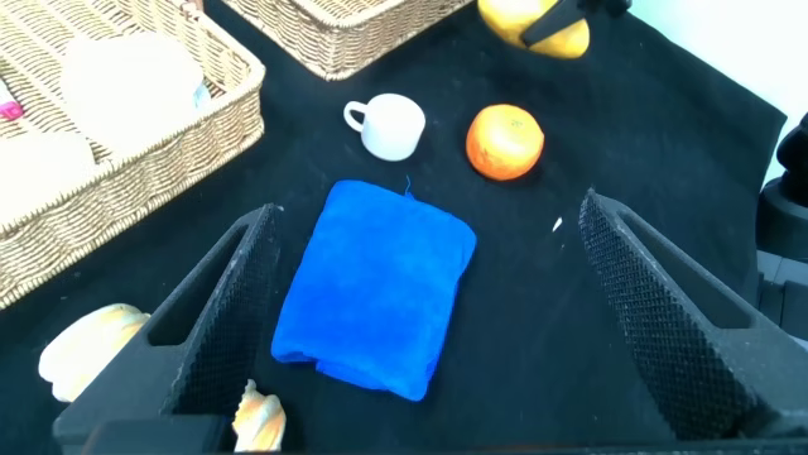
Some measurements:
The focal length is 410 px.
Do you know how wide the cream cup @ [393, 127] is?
6.1 cm
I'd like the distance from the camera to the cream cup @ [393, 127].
36.6 cm
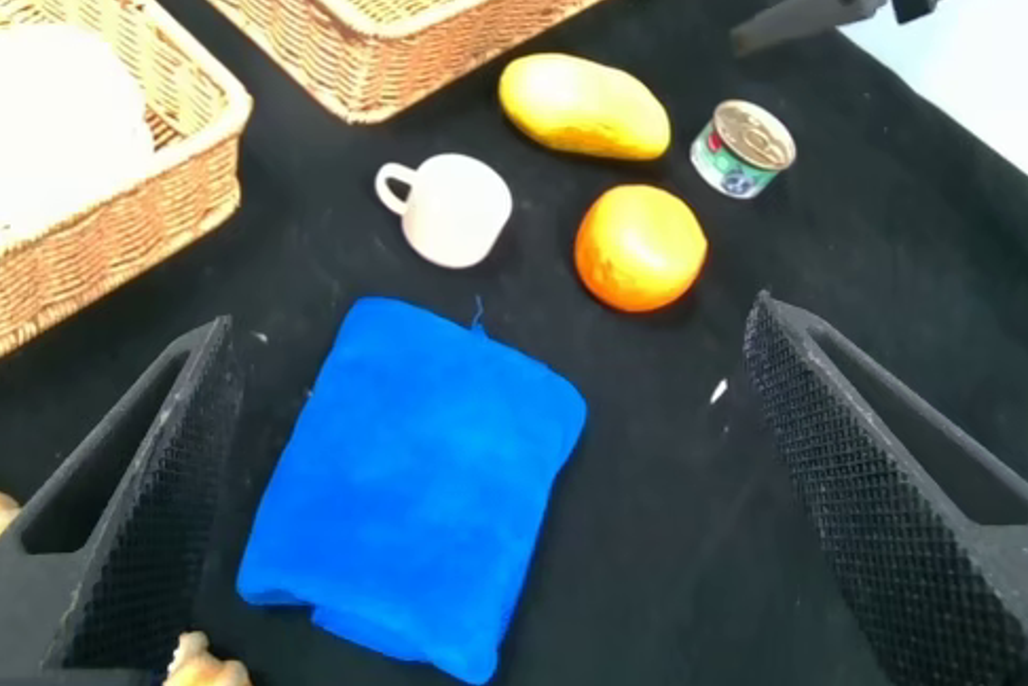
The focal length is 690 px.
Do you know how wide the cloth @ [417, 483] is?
11.5 cm
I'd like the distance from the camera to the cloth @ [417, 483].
28.7 cm
